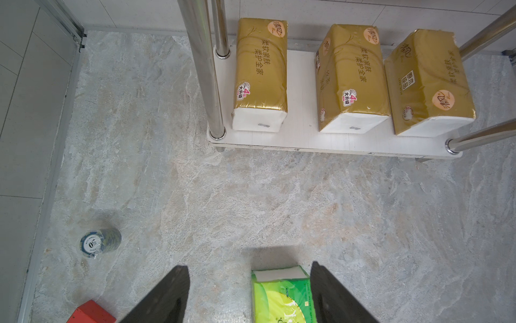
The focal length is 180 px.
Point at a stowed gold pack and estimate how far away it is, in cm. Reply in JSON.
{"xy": [260, 84], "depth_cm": 25.9}
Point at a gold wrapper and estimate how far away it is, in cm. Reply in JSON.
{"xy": [427, 82], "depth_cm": 28.5}
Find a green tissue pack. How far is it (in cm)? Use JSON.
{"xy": [282, 291], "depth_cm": 27.7}
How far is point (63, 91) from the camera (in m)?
0.388
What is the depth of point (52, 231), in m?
0.328
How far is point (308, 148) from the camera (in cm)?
32.7
